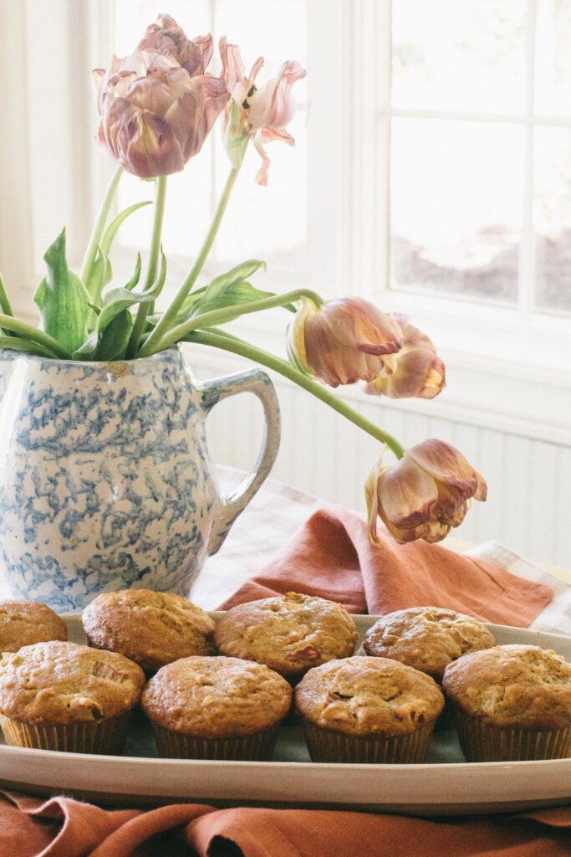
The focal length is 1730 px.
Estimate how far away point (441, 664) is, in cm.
92.9
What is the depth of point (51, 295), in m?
1.024
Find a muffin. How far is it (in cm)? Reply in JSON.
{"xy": [216, 709], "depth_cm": 86.8}
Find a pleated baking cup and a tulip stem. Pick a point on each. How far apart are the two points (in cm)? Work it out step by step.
Pleated baking cup: pixel (368, 746), depth ≈ 87.2 cm
Tulip stem: pixel (297, 379), depth ≈ 95.8 cm
Difference across the image ≈ 19.1 cm
Depth difference = 95.8 − 87.2 = 8.6 cm
Total distance = √(difference across the image² + depth difference²) = √(19.1² + 8.6²) = 20.9 cm
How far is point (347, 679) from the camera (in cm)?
89.1
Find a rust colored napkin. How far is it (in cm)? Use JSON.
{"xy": [392, 575], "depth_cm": 109.7}
